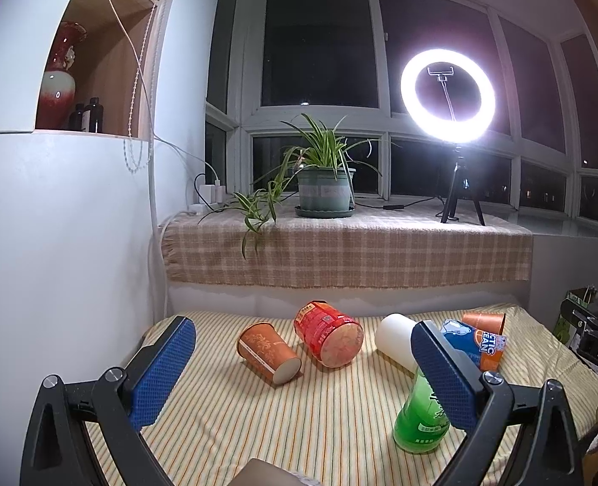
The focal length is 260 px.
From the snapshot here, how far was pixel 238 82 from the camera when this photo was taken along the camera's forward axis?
1099 millimetres

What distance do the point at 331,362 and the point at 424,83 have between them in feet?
2.262

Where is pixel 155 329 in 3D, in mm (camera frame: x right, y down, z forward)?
(-310, 185, 480)

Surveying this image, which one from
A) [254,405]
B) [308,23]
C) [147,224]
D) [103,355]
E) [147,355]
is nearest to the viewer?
[147,355]

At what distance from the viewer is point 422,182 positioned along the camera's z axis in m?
1.244

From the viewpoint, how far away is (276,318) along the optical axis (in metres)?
0.544

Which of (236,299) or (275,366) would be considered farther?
(236,299)

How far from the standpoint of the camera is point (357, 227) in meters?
0.521

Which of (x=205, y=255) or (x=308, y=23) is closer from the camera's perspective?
(x=205, y=255)

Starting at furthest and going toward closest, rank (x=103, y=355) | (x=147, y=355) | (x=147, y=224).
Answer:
1. (x=147, y=224)
2. (x=103, y=355)
3. (x=147, y=355)

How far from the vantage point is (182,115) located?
615 millimetres

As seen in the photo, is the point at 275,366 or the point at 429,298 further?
the point at 429,298

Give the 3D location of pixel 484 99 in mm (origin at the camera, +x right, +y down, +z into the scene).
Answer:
(483, -380, 475)

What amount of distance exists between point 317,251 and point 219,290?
24.1 cm

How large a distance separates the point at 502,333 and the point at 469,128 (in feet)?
1.643

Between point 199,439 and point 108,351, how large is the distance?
268mm

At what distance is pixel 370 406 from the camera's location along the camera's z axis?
29.5cm

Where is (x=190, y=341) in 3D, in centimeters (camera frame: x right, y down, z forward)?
(-4.6, 4.2, 9.9)

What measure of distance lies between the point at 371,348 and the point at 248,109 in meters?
1.189

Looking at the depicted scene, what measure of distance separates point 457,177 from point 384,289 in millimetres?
347

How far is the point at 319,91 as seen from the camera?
115.3 cm

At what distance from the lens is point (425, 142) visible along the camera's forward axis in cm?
118.5

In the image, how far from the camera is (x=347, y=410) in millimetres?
291
